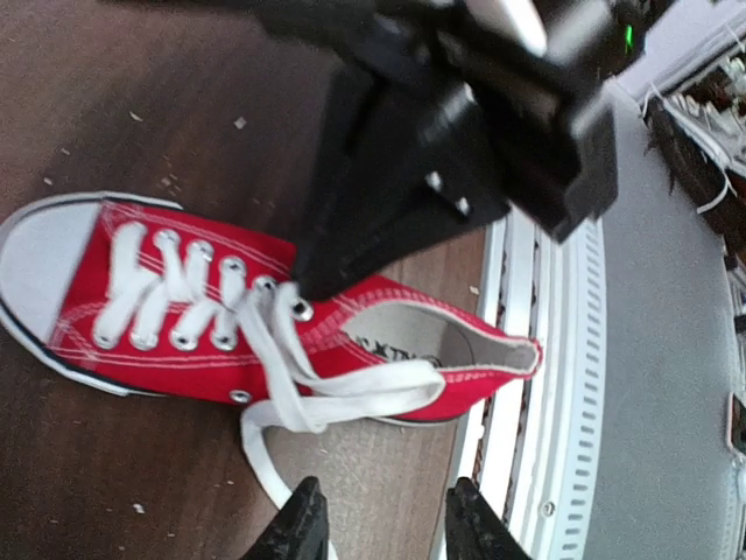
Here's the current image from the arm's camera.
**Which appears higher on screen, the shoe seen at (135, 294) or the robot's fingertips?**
The shoe seen at (135, 294).

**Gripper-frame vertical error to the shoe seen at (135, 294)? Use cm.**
3.2 centimetres up.

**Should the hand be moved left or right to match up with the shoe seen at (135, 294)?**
Left.

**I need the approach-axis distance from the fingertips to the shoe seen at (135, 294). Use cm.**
5.5 centimetres.

